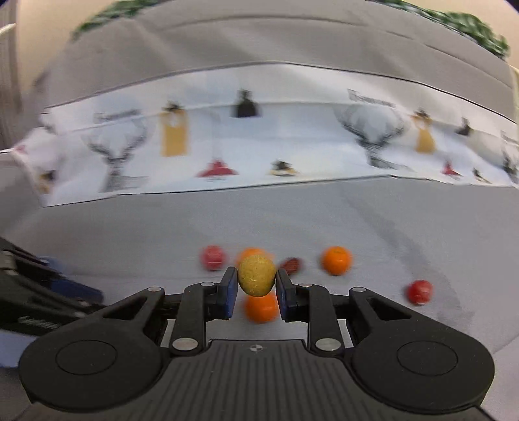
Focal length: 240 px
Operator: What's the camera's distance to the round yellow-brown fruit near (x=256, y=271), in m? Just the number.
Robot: 0.132
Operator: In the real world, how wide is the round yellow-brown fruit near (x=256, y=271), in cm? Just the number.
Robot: 2.0
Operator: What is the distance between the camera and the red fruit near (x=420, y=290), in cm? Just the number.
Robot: 22.7
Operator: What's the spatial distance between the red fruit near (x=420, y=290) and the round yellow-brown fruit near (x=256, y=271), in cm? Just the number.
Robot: 22.1
